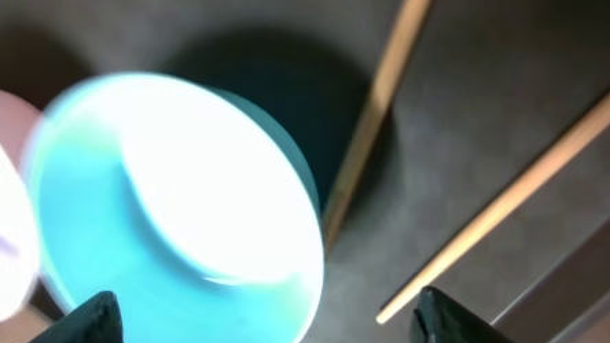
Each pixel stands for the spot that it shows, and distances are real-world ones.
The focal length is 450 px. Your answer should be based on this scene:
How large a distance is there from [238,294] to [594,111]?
14.8cm

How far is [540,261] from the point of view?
174 mm

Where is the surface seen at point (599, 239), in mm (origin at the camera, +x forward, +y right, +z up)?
(166, 102, -24)

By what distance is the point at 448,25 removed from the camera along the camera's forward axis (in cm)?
15.8

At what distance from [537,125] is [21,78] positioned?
226mm

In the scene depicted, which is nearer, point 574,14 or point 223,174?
point 574,14

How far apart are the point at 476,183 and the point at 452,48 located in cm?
5.0

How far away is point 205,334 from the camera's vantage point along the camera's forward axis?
17.3cm

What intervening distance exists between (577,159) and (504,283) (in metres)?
0.053

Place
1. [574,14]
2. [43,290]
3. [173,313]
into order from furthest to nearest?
1. [43,290]
2. [173,313]
3. [574,14]

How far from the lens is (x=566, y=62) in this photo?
0.153m

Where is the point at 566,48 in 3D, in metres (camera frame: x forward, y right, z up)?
(0.152, 0.084, 0.040)

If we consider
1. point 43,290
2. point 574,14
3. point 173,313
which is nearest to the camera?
point 574,14

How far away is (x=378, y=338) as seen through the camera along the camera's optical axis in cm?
20.1

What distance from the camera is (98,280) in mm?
174

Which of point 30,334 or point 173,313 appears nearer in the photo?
point 173,313

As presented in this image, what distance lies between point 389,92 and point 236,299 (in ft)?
0.344

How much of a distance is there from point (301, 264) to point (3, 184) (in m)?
0.170

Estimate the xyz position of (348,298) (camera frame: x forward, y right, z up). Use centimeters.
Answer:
(19.8, 1.8, -5.5)

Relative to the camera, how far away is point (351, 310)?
20.0cm

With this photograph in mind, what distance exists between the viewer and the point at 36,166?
160 mm

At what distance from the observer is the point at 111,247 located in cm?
18.3
